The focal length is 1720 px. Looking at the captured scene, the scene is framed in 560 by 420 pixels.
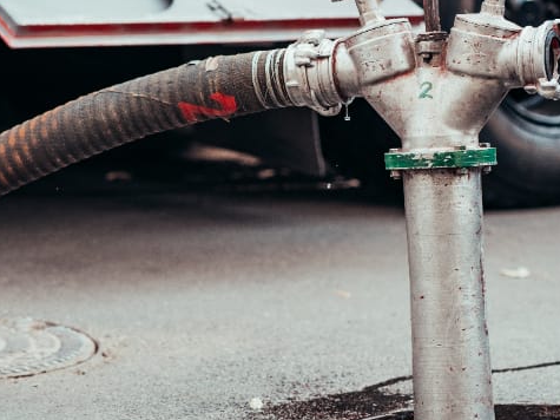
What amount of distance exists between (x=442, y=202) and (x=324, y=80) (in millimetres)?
332

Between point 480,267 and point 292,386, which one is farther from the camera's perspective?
point 292,386

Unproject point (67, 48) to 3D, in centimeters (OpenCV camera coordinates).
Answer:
(-78, -59, 629)

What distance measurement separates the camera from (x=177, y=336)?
14.4 ft

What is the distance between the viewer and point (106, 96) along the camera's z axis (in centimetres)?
342

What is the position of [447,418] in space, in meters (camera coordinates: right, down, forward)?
(0.31, 0.39, 3.23)

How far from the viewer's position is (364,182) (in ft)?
20.1

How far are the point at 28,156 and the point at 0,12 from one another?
120cm

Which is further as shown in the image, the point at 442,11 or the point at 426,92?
the point at 442,11

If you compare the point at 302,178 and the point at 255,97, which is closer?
the point at 255,97

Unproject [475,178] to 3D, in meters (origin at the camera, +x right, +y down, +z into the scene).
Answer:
(0.36, -0.06, 3.19)

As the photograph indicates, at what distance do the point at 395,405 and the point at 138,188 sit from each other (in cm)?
306

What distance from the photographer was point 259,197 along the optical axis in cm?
648

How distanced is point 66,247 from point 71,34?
1.01 m

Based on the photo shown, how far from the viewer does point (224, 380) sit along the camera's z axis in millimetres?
3988

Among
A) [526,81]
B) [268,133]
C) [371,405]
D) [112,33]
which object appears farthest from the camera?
[268,133]

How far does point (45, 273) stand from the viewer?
508cm

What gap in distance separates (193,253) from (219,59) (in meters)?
2.08

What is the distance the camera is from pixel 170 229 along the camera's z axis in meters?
5.80

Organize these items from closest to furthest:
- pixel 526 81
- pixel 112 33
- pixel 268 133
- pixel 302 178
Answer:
pixel 526 81
pixel 112 33
pixel 268 133
pixel 302 178

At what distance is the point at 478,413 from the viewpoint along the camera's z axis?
3.24 meters

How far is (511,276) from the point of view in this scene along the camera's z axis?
5135mm

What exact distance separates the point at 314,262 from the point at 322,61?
6.86ft
